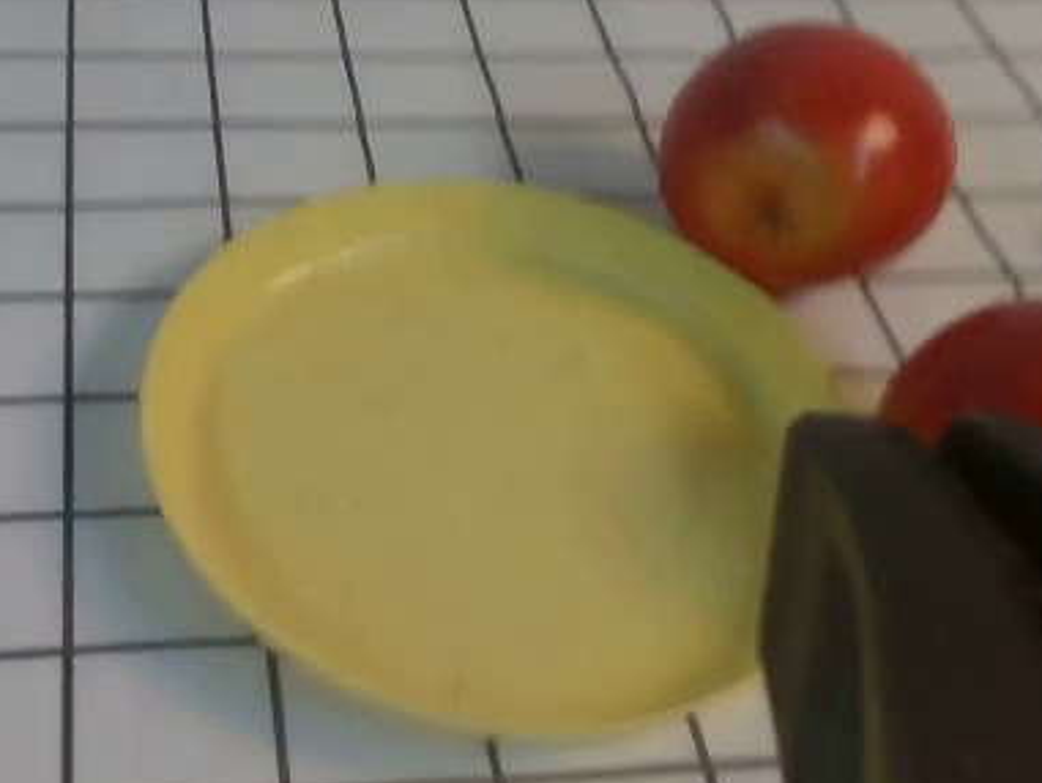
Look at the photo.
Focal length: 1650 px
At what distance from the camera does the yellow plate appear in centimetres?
45.1
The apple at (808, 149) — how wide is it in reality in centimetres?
7.8
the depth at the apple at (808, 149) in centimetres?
45.4
